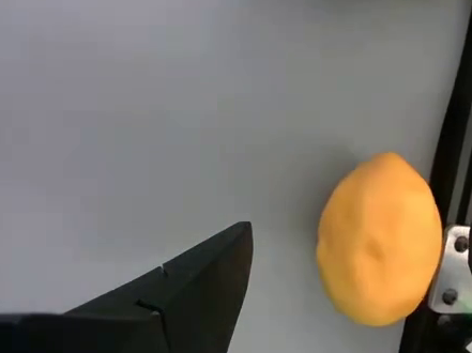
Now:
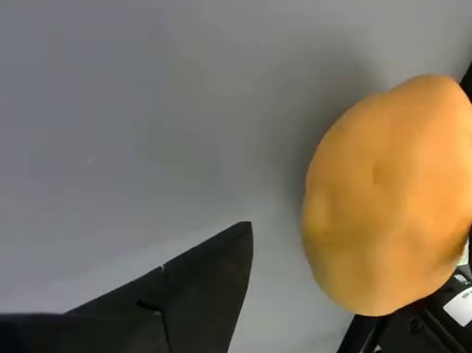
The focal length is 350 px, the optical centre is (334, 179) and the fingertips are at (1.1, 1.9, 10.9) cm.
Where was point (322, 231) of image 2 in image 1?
[324, 259]
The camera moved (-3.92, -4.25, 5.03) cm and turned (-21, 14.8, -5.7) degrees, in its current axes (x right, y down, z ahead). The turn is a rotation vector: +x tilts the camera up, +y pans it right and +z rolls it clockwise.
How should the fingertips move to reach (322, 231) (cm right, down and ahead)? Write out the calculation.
Same point in image 1: (324, 259)
Lens distortion: small
Without the rotation = (324, 259) rotated by (21, -14.8, 5.7) degrees = (229, 123)
Parallax in y = 123 − 231 = -108 px
Pixels from centre = 123 − 179 = -56 px
Depth = (focal length × move down − pixels from centre × move ahead) / parallax = (350 × (-4.25) − (-56) × 5.03) / (-108) = (-1487.5 − (-281.68)) / (-108) = -1205.82 / (-108) = 11.2 cm
Right of the camera = (x − centre x) × depth / focal length = (322 − 334) × 11.2 / 350 = -0.4 cm
Down from the camera = (y − centre y) × depth / focal length = (231 − 179) × 11.2 / 350 = 1.7 cm
Offset = (right, down, depth) − fingertips = (-0.4, 1.7, 11.2) − (1.1, 1.9, 10.9) = (-1.5, -0.2, 0.3) cm
Between the fingers? yes
